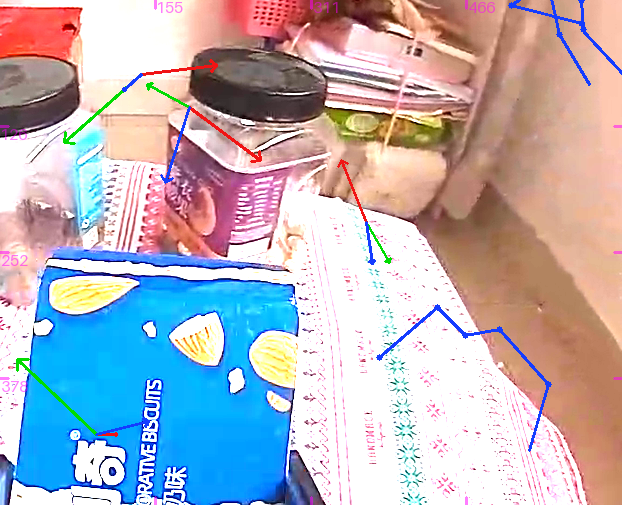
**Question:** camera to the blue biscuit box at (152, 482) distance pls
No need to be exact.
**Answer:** Approx. 4 in.

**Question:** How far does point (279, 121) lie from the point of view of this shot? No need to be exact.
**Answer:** Approx. 14 in.

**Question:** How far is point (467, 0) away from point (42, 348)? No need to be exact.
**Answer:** Approx. 43 in.

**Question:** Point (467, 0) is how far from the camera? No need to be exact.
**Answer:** Approx. 39 in.

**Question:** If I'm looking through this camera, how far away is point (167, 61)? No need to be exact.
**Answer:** Approx. 48 in.

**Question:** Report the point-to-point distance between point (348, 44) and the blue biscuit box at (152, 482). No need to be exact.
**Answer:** Approx. 36 in.

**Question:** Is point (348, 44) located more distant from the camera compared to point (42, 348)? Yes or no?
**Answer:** Yes.

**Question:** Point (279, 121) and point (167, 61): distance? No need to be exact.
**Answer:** Approx. 38 in.

